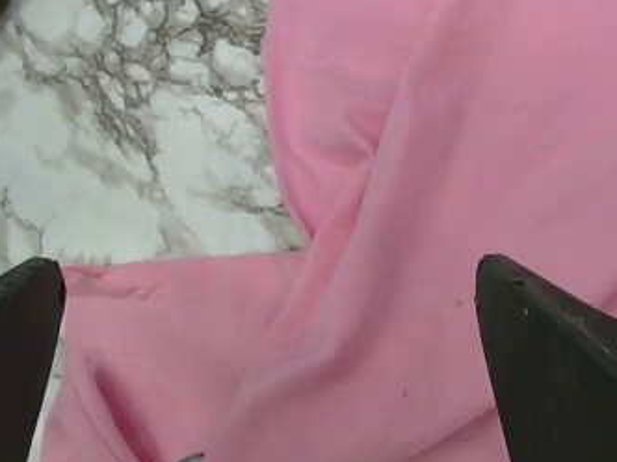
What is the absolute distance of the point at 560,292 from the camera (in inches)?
4.75

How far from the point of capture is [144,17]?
0.474 m

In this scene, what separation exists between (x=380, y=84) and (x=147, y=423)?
226mm

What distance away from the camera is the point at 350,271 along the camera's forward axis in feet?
1.125

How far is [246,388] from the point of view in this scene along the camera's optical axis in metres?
0.327

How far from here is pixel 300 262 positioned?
1.249 feet

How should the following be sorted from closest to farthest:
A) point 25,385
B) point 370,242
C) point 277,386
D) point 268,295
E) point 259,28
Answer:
1. point 25,385
2. point 277,386
3. point 370,242
4. point 268,295
5. point 259,28

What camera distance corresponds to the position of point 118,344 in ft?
1.415

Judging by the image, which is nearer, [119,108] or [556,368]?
[556,368]

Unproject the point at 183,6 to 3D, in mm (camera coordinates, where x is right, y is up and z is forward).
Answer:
(-81, 145, 458)

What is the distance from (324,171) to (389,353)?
0.332 feet

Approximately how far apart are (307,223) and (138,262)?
0.116 m

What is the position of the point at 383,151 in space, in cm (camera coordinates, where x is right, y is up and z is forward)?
(3.6, 3.9, 35.4)

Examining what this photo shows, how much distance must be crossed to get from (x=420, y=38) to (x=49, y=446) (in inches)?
12.56

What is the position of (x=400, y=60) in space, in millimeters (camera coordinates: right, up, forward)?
(48, 90, 378)

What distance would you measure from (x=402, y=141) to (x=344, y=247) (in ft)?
0.200

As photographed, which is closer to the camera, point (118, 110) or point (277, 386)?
point (277, 386)

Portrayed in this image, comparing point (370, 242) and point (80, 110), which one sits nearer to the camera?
point (370, 242)

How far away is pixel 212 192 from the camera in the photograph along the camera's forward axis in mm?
421

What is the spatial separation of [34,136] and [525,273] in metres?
0.446

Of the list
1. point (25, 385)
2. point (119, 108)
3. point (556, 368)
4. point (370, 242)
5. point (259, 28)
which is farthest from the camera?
point (119, 108)

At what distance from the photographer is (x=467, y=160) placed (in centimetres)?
35.1

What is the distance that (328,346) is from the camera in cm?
33.1
